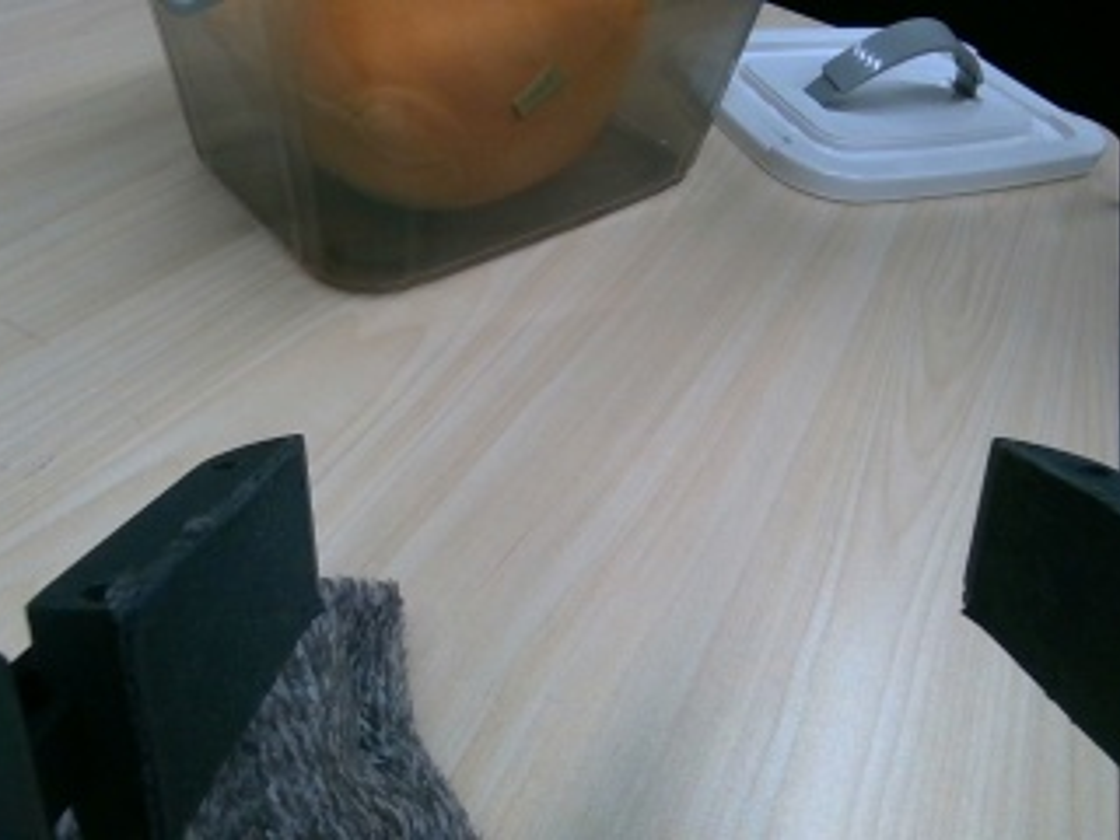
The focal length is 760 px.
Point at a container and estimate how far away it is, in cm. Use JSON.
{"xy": [421, 131], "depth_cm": 23.2}
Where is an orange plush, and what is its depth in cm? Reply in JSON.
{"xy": [456, 92], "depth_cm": 22.9}
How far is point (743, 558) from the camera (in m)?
0.218
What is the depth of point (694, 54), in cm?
29.4
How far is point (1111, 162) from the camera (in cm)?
45.6
